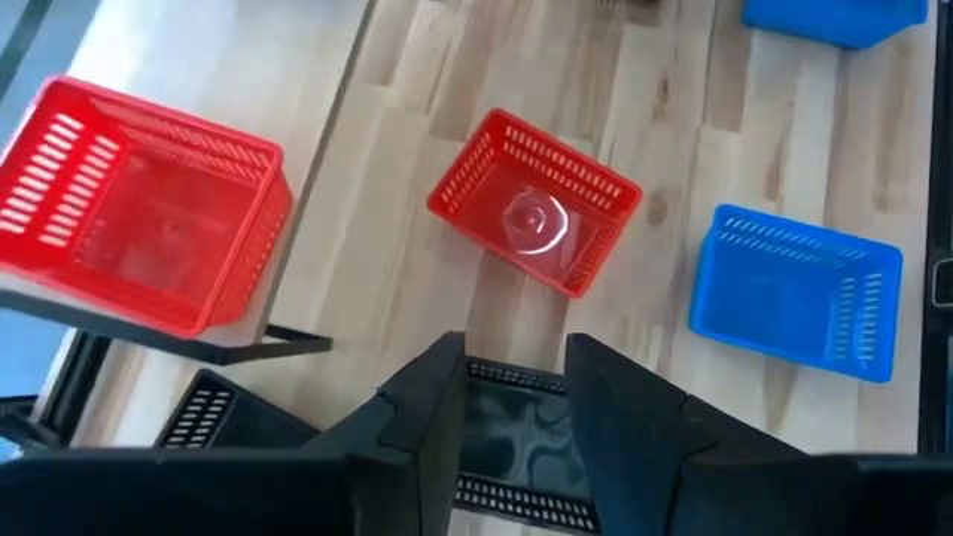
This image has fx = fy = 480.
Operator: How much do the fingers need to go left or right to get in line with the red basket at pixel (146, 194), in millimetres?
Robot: Best guess: 235 millimetres left.
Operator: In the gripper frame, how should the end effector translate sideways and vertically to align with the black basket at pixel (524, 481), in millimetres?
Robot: You'd move 28 millimetres right and 258 millimetres down.
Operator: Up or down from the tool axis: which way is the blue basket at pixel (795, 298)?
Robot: It's down in the gripper's frame.
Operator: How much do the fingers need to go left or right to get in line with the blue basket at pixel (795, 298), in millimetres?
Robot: Best guess: 283 millimetres right.
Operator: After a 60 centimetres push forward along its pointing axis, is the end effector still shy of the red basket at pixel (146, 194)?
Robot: nope
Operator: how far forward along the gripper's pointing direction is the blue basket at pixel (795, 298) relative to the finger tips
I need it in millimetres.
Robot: Around 315 millimetres forward.
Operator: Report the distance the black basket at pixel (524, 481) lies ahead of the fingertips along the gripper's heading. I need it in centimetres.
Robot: 23.4 centimetres from the fingertips.
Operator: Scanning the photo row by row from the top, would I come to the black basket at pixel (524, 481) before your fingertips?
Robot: Nope.
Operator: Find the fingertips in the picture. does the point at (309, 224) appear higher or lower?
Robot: In the picture, the point at (309, 224) appears higher than the fingertips.
